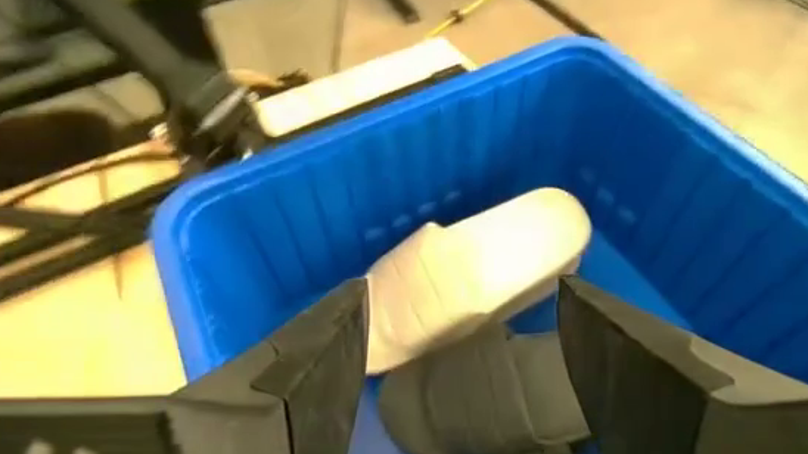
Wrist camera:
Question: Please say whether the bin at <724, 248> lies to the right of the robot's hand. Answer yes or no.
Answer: Yes.

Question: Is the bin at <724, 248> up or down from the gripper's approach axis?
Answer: Down.

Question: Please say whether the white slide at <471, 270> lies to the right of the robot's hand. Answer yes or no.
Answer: Yes.

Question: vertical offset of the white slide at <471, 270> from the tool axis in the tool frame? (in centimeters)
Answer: Down 13.6 cm.

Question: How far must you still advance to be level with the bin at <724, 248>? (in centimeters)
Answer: 28.0 cm.

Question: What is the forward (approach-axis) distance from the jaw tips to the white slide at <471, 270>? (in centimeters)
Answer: 27.7 cm.

